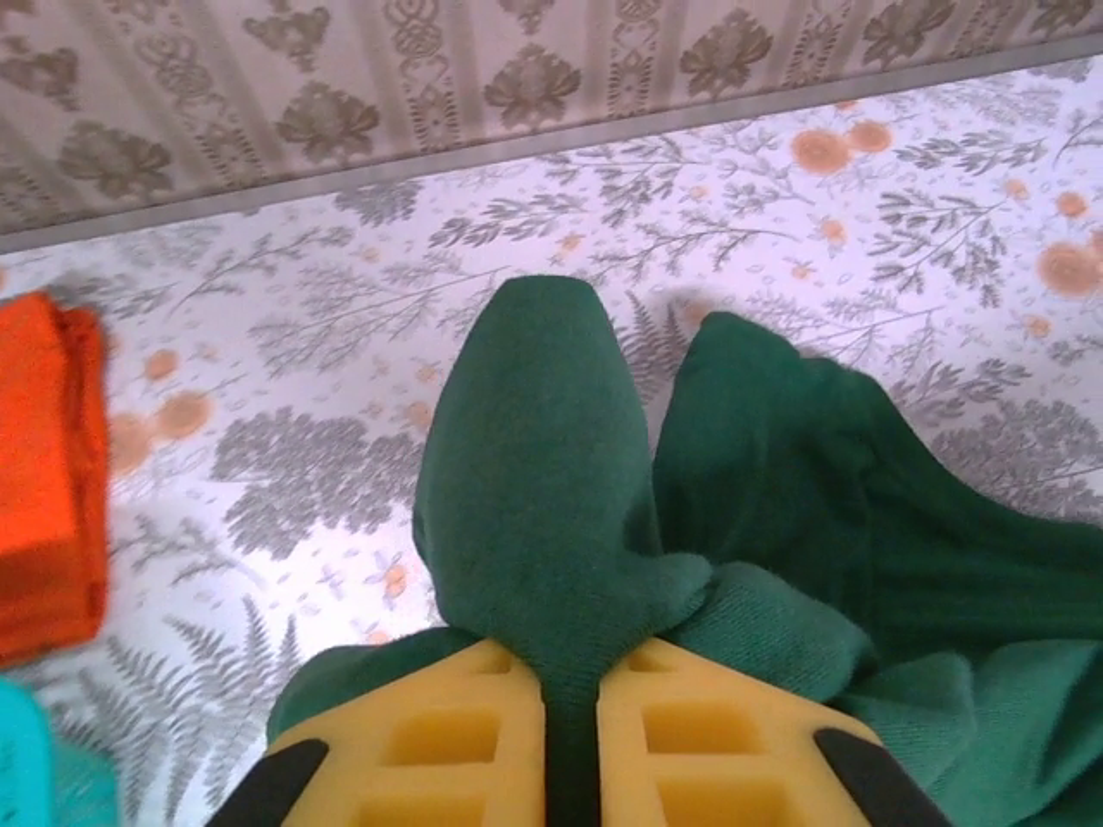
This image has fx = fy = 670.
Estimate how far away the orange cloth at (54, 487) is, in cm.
37.9
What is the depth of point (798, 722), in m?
0.068
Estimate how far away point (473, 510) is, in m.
0.104
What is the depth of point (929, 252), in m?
0.445
